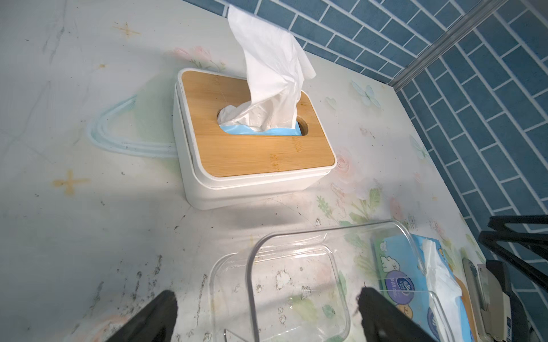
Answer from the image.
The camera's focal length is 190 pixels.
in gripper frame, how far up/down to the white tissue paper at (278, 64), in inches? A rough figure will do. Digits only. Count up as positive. 4
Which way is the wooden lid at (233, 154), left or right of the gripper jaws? left
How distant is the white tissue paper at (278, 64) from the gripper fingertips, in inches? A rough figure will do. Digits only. 6
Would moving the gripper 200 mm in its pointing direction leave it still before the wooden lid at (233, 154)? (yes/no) No
